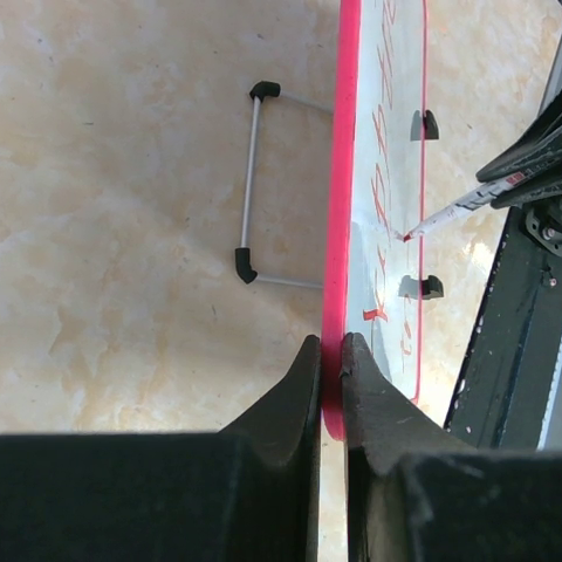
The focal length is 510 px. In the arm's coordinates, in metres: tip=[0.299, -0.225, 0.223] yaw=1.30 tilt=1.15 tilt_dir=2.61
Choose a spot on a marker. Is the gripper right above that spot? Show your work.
Marker: pixel (486, 192)
Where the gripper would land: (172, 368)
Gap right in the picture ≈ 0.124 m
Gap up in the picture ≈ 0.092 m
Picture right, in the arm's axes = (cos(yaw), sin(yaw)) = (cos(1.30), sin(1.30)) = (0.267, 0.964)
Picture up, in the arm's axes = (-sin(yaw), cos(yaw)) = (-0.964, 0.267)
Move = gap right * picture right + gap up * picture up = 0.124 * (0.267, 0.964) + 0.092 * (-0.964, 0.267) = (-0.056, 0.144) m
Target = tip + move = (0.299, -0.225) + (-0.056, 0.144) = (0.243, -0.081) m
Length of the move = sqrt((-0.056)^2 + 0.144^2) = 0.155 m
Lined up (within 0.02 m)? 0.155 >= 0.02, so no
